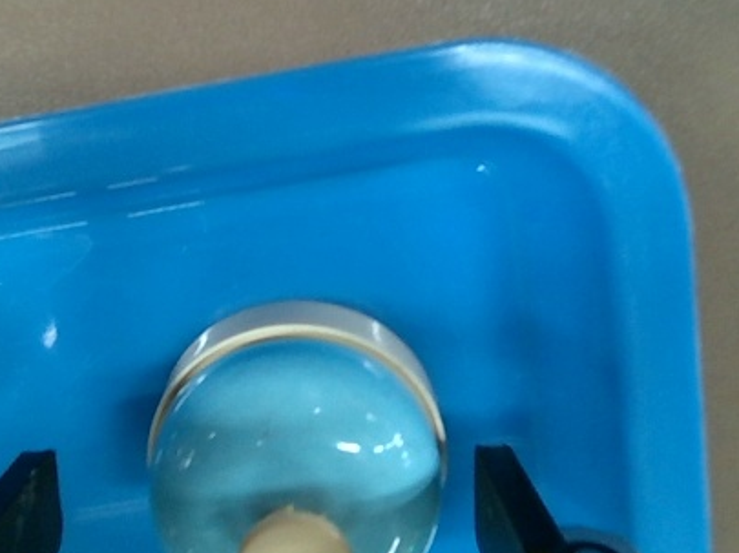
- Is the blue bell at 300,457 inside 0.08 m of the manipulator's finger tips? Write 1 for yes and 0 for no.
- 1
